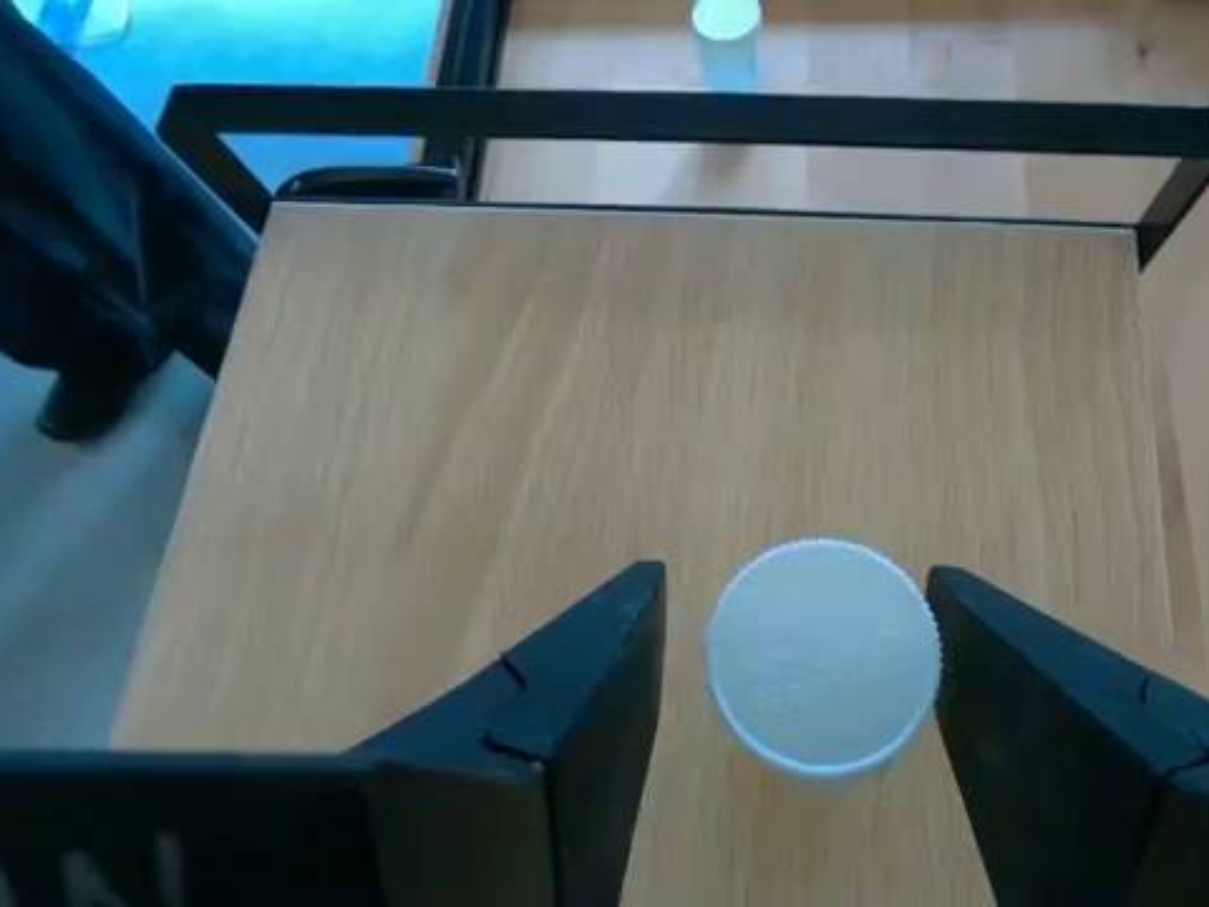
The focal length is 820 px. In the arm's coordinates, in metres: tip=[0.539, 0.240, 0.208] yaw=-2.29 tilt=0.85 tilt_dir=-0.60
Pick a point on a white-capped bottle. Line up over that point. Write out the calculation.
White-capped bottle: at (824, 656)
Where the gripper would land: (799, 602)
Gap right in the image ~ 0.003 m
Gap up in the image ~ -0.008 m
Image right, in the arm's axes = (cos(yaw), sin(yaw)) = (cos(-2.29), sin(-2.29)) = (-0.659, -0.752)
Image up, in the arm's axes = (-sin(yaw), cos(yaw)) = (0.752, -0.659)
Move = gap right * image right + gap up * image up = 0.003 * (-0.659, -0.752) + (-0.008) * (0.752, -0.659) = (-0.008, 0.003) m
New position = tip + move = (0.539, 0.240) + (-0.008, 0.003) = (0.531, 0.243) m
Length of the move = sqrt((-0.008)**2 + 0.003**2) = 0.009 m
Lined up already (within 0.02 m)? 0.009 < 0.02, so yes
